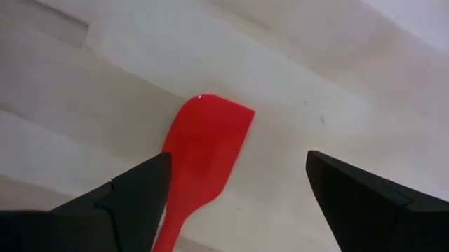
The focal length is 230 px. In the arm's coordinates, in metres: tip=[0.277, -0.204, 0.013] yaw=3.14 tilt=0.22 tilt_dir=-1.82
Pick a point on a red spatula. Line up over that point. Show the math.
Red spatula: pixel (206, 136)
Where the gripper would land: (240, 152)
Offset right in the image ≈ -0.019 m
Offset up in the image ≈ 0.010 m
Image right, in the arm's axes = (cos(yaw), sin(yaw)) = (cos(3.14), sin(3.14)) = (-1.000, 0.002)
Image up, in the arm's axes = (-sin(yaw), cos(yaw)) = (-0.002, -1.000)
Move = offset right × image right + offset up × image up = -0.019 × (-1.000, 0.002) + 0.010 × (-0.002, -1.000) = (0.019, -0.010) m
New position = tip + move = (0.277, -0.204) + (0.019, -0.010) = (0.296, -0.214) m
Length of the move = √(0.019² + (-0.010)²) = 0.021 m
Lined up before the move (within 0.02 m)? 0.021 ≥ 0.02, so no
